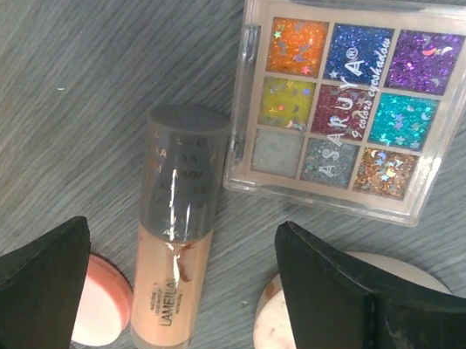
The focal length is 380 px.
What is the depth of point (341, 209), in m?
0.138
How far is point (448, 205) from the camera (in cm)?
13.6
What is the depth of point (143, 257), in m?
0.156
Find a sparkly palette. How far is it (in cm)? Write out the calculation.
Position in the image: (359, 68)
Endpoints: (236, 90), (459, 118)
Size in pixels = √((459 − 236)² + (118 − 90)²) = 225 px
Physical size ≈ 7.1 cm
Distance from the camera = focal length × physical size ÷ size in pixels = 380 × 7.1 ÷ 225 = 12.0 cm
